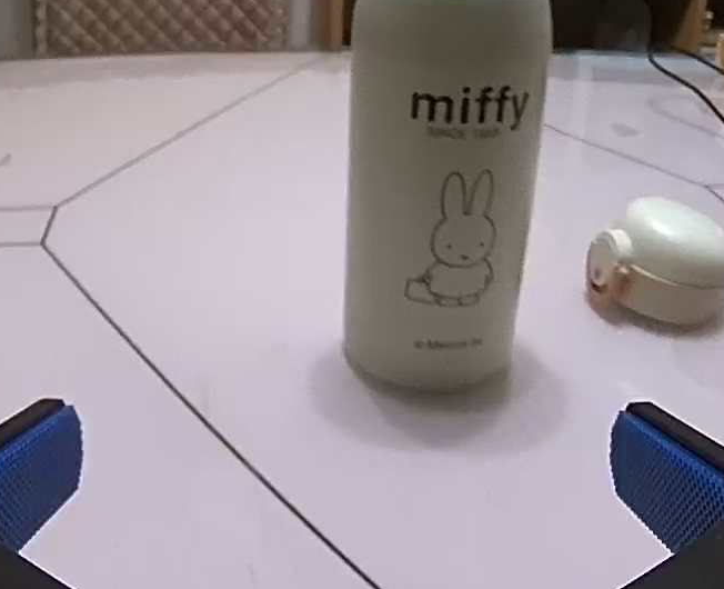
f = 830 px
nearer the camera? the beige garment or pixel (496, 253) No beige garment in view
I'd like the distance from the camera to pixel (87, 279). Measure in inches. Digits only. 14.7
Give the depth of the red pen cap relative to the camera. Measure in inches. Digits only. Not in view
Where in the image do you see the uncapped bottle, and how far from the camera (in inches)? (445, 168), 10.2 inches
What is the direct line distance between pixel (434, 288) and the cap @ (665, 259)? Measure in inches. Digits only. 4.8
